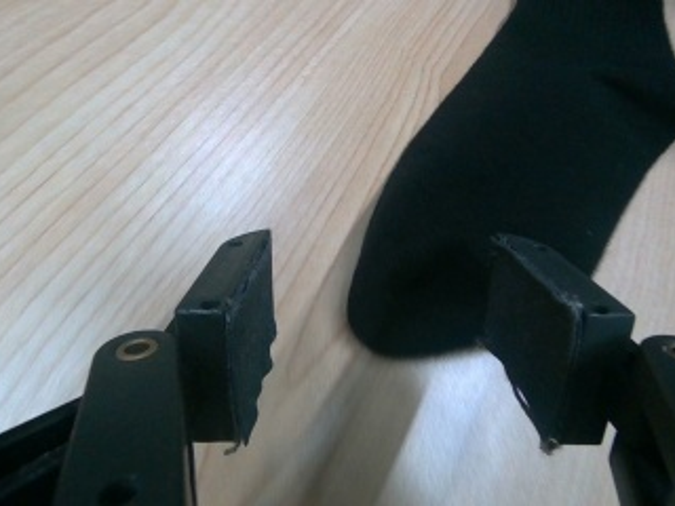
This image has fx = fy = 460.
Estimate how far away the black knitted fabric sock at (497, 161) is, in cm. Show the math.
Actual span ≈ 7.4 cm
Edge pixels: (434, 114), (605, 242)
Apparent span = √((605 - 434)² + (242 - 114)²) = 214 px
Distance = focal length × actual span / apparent span = 460 × 7.4 / 214 = 15.9 cm
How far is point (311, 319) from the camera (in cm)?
12.7
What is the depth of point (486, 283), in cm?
13.2
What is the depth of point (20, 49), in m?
0.152
